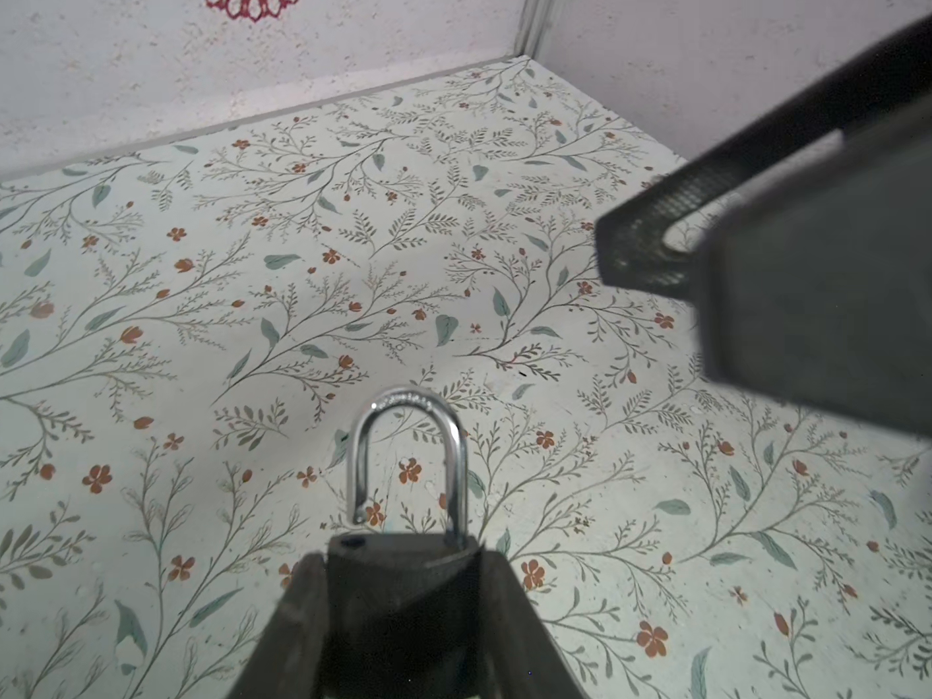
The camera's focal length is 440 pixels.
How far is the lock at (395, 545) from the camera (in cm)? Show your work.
Actual size ≈ 3.1 cm
Edge pixels: (329, 543), (480, 548)
Size in pixels = √((480 - 329)² + (548 - 543)²) = 151 px
Distance = focal length × actual size / size in pixels = 440 × 3.1 / 151 = 9.0 cm
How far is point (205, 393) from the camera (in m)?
0.321
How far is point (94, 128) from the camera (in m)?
0.481
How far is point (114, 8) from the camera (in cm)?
43.4
